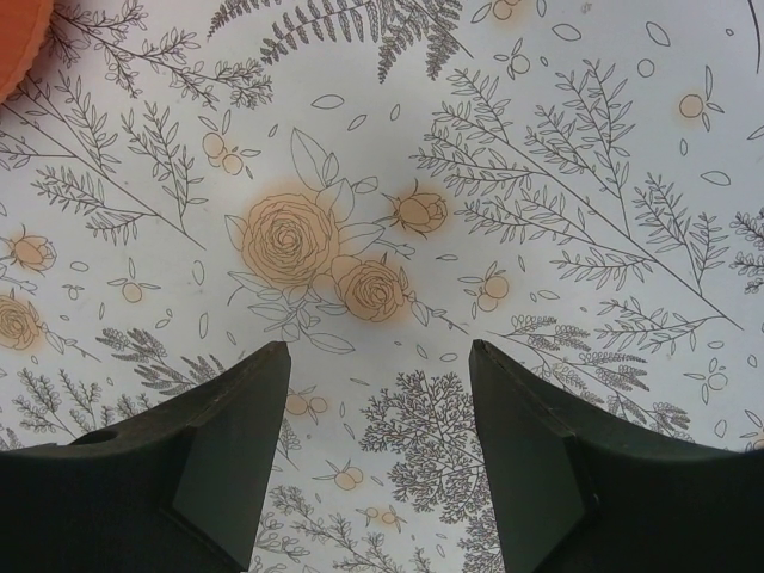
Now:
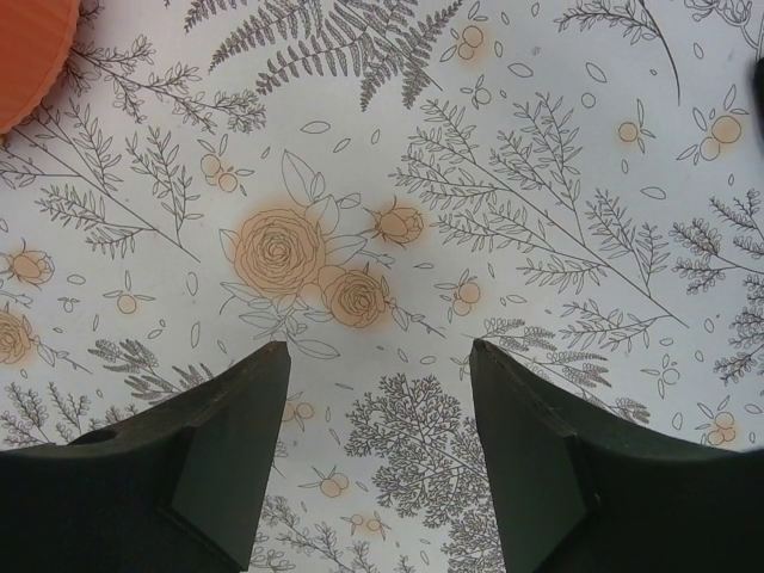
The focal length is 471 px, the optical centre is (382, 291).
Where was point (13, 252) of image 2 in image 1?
[14, 237]
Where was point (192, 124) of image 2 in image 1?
[192, 99]
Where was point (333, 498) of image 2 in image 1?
[348, 491]
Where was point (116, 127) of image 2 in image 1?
[110, 102]
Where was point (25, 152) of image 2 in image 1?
[17, 130]
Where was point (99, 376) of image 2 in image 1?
[108, 364]
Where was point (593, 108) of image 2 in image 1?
[651, 77]
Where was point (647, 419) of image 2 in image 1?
[687, 425]
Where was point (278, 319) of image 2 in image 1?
[289, 311]
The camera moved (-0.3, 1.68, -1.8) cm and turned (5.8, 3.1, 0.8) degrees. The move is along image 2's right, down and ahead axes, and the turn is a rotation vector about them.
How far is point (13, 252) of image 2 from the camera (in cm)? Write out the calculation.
In image 1: (14, 237)
Lens distortion: small
Without the rotation = (14, 237) rotated by (-5.8, -3.1, -0.8) degrees = (-27, 289)
Shift in x = -27 - 13 = -40 px
Pixels from centre = -27 - 382 = -409 px
Depth = (focal length × move right - pixels from centre × move ahead) / shift = (471 × (-0.3) - (-409) × (-1.8)) / (-40) = (-141.3 - 736.2) / (-40) = -877.5 / (-40) = 21.9 cm
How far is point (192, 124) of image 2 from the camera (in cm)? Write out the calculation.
In image 1: (192, 99)
Lens distortion: small
Without the rotation = (192, 99) rotated by (-5.8, -3.1, -0.8) degrees = (167, 152)
Shift in y = 152 - 124 = 28 px
Pixels from centre = 152 - 291 = -139 px
Depth = (focal length × move down - pixels from centre × move ahead) / shift = (471 × 1.68 - (-139) × (-1.8)) / 28 = (791.28 - 250.2) / 28 = 541.08 / 28 = 19.3 cm
